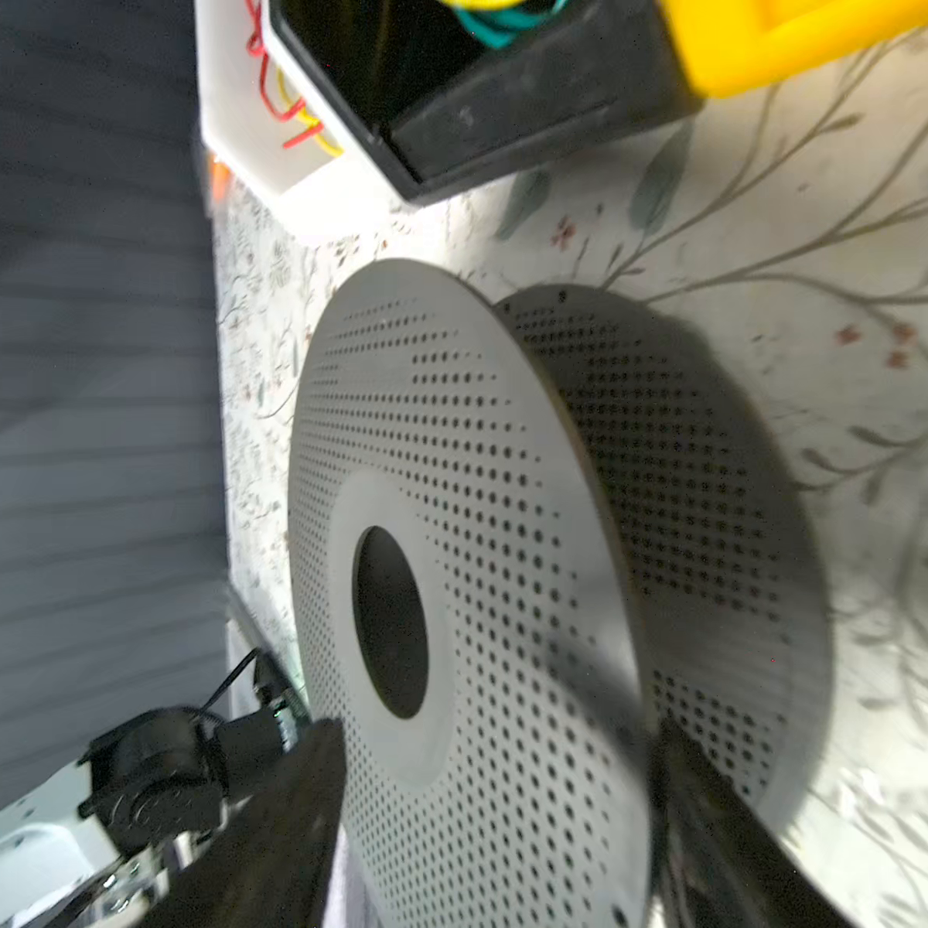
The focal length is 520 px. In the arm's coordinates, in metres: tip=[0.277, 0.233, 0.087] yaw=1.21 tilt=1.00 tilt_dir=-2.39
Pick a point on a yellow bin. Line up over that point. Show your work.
Yellow bin: at (746, 43)
Going straight down, the gripper lands at: (534, 728)
Offset right in the image ≈ 0.019 m
Offset up in the image ≈ 0.118 m
Image right, in the arm's axes = (cos(yaw), sin(yaw)) = (cos(1.21), sin(1.21)) = (0.353, 0.936)
Image up, in the arm's axes = (-sin(yaw), cos(yaw)) = (-0.936, 0.353)
Move = offset right × image right + offset up × image up = 0.019 × (0.353, 0.936) + 0.118 × (-0.936, 0.353) = (-0.104, 0.059) m
Goal = tip + move = (0.277, 0.233) + (-0.104, 0.059) = (0.173, 0.292) m
Distance to move = √((-0.104)² + 0.059²) = 0.120 m
Lined up to begin with (within 0.02 m)? 0.120 ≥ 0.02, so no
